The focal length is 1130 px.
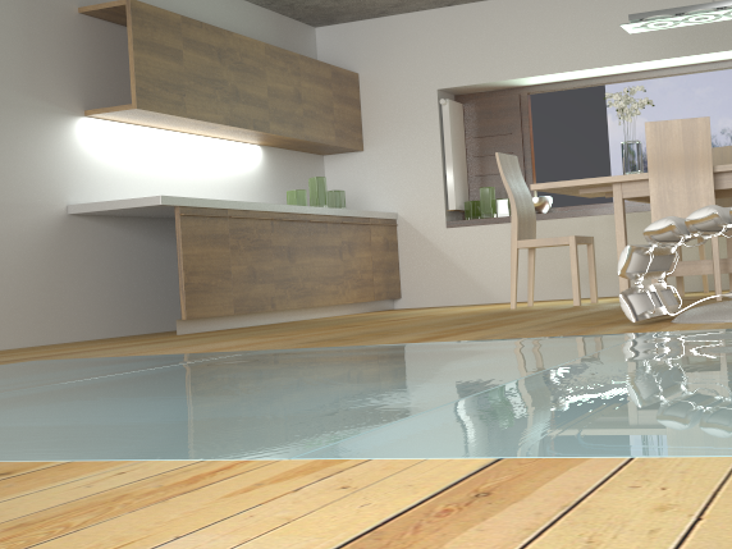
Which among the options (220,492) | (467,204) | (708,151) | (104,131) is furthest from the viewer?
(467,204)

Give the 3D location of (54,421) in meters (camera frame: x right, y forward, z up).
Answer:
(-0.58, 2.19, -0.28)

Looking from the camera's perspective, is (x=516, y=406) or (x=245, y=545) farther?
(x=516, y=406)

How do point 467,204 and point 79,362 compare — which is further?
point 467,204

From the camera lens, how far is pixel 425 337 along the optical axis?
4401mm

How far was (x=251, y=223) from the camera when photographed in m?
7.40

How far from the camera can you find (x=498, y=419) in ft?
5.64

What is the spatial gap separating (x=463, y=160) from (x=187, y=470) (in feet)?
27.0

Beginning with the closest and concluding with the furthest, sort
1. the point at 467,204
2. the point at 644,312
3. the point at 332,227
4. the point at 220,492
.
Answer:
the point at 220,492, the point at 644,312, the point at 332,227, the point at 467,204

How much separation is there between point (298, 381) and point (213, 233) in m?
4.39

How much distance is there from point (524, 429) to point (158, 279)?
6160 mm

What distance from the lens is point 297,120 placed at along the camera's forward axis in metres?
8.58

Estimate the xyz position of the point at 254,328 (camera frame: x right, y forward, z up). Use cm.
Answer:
(-68, 701, -33)

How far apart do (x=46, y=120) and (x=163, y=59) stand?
0.84m

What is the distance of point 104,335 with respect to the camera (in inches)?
276

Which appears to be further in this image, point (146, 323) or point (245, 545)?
point (146, 323)

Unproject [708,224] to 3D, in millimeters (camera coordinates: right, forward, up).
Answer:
(1224, 3976, 178)

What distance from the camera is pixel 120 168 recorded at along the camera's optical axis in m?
7.26

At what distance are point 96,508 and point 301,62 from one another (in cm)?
770

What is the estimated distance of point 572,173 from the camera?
9.25 m

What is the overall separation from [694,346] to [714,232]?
141 centimetres

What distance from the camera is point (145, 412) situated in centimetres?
223

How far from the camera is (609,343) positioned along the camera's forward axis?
3.25m
